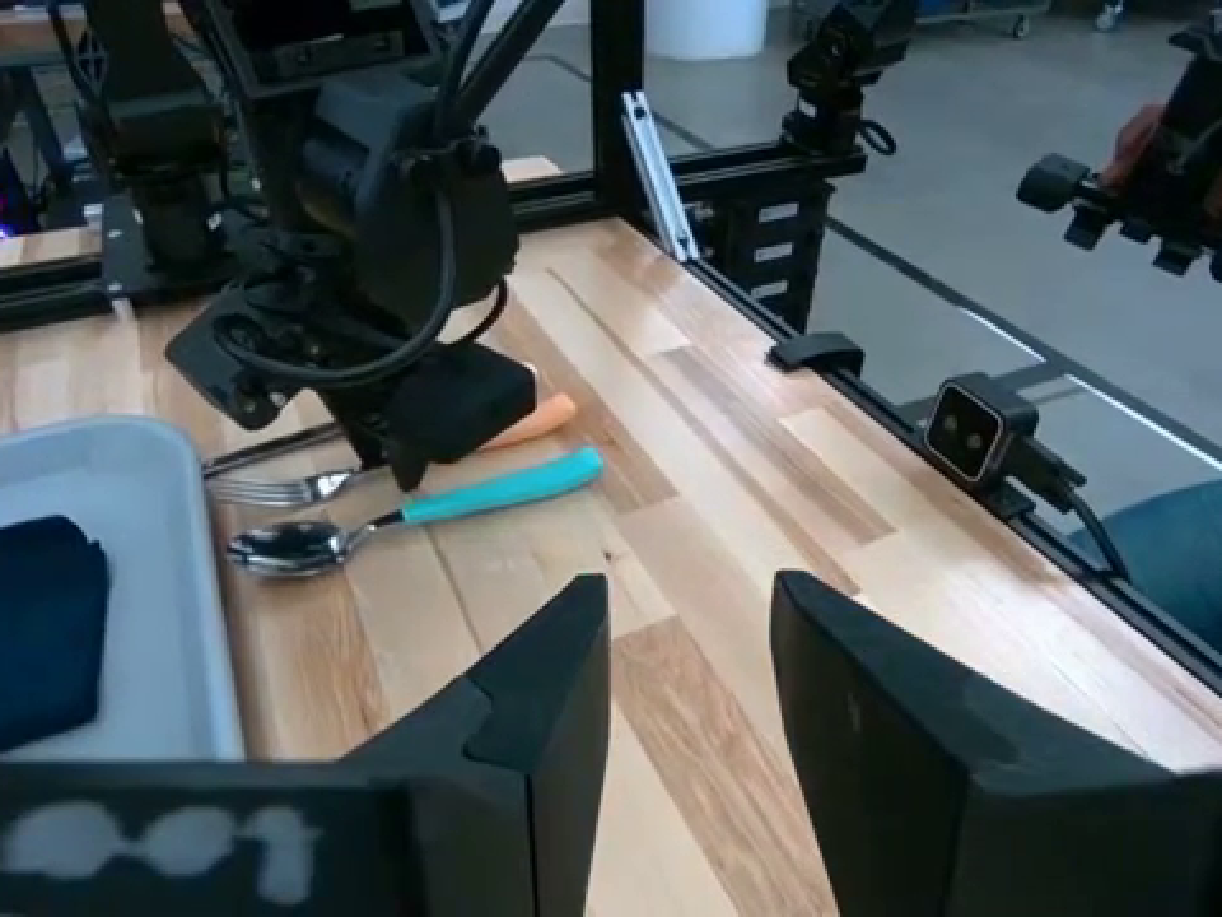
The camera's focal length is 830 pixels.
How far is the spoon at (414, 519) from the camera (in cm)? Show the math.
Real size ≈ 18.7 cm
Endpoints: (234, 564), (598, 475)
Size in the image = √((598 - 234)² + (564 - 475)²) = 375 px
Depth = focal length · real size / size in the image = 830 · 18.7 / 375 = 41.4 cm
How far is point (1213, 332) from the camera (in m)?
2.355
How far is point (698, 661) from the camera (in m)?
0.366
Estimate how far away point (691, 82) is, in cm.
393.7
